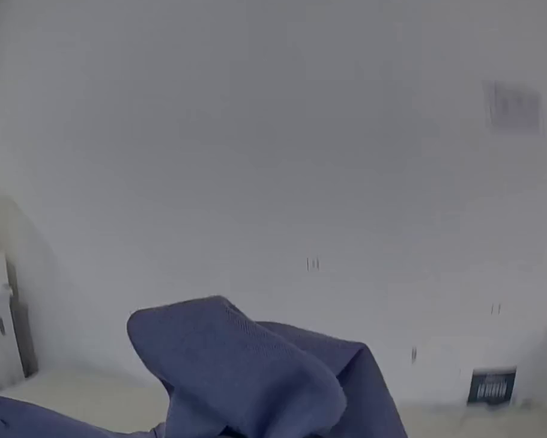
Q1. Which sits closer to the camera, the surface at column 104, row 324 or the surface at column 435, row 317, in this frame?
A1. The surface at column 435, row 317.

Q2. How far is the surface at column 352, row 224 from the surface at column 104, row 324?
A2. Approx. 99.4cm.

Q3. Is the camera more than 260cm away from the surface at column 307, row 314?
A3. Nope.

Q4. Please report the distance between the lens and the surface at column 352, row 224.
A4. Approx. 102.6cm.

